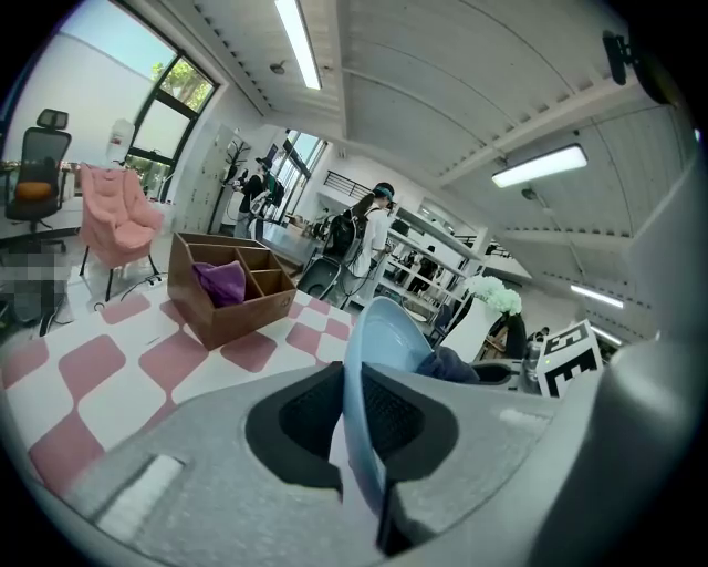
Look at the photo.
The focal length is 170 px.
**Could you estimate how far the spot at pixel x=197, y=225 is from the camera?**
Roughly 2.03 m.

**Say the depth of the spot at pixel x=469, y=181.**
I'd estimate 2.13 m.

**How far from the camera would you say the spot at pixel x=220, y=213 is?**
2.34 m or so.

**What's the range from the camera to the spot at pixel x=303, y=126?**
That's 2.55 m.

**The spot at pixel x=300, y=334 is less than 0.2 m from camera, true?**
no

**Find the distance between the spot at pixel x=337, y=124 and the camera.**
Around 2.46 m.

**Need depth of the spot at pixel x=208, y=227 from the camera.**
The spot at pixel x=208, y=227 sits about 2.24 m away.

